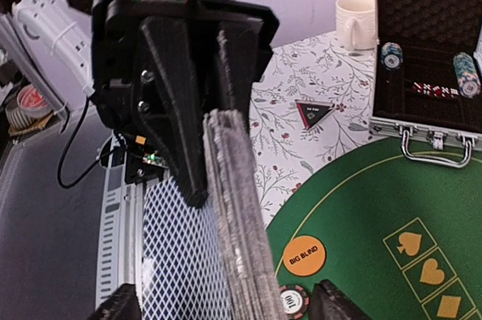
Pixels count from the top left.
Determine whether the dark triangular marker at pixel <313, 113> is positioned to the right of the gripper in the frame. Write 1 for yes and 0 for no.
=> 1
Along the tool's pointing axis, how far past the tip is the dark triangular marker at pixel <313, 113>?
=> approximately 0.362 m
